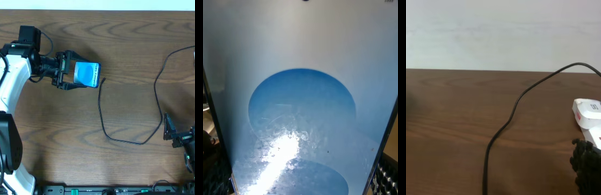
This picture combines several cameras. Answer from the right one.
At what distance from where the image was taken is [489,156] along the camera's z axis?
0.989 feet

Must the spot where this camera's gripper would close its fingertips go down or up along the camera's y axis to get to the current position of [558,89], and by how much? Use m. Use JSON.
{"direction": "up", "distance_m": 0.055}

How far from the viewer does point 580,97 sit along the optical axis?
45.4 cm

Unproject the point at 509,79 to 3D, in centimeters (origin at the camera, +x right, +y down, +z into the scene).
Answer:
(1.7, -5.6, 55.1)

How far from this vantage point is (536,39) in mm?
550

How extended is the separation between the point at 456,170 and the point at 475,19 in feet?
1.43

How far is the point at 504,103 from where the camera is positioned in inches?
17.18

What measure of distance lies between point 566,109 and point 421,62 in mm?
511

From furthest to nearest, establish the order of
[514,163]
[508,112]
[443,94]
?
[443,94] → [508,112] → [514,163]

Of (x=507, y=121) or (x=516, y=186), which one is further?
(x=507, y=121)

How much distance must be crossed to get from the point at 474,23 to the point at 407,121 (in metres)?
0.35

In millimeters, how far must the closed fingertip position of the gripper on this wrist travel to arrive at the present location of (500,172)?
198

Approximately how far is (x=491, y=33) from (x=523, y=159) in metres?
0.40

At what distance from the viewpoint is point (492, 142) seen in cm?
32.7

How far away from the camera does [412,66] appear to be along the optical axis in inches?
24.81

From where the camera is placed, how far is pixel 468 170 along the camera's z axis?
27.5 cm

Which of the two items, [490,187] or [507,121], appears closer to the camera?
[490,187]

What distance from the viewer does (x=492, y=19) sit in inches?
20.68

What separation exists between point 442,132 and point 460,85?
205 mm

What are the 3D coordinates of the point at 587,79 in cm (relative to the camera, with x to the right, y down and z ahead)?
(23.7, -5.0, 53.2)

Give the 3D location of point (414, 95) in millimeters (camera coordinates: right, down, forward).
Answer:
(-258, -7, 482)

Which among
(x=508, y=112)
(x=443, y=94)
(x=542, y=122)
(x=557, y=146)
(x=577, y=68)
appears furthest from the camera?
(x=577, y=68)

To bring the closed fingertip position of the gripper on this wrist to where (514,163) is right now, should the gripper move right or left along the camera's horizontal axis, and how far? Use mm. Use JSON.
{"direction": "right", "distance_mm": 29}

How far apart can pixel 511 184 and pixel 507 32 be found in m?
0.43

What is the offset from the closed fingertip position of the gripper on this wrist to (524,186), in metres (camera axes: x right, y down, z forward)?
(0.041, 0.092, 0.162)

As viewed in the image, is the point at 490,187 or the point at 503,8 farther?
the point at 503,8

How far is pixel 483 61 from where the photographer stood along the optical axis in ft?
1.96
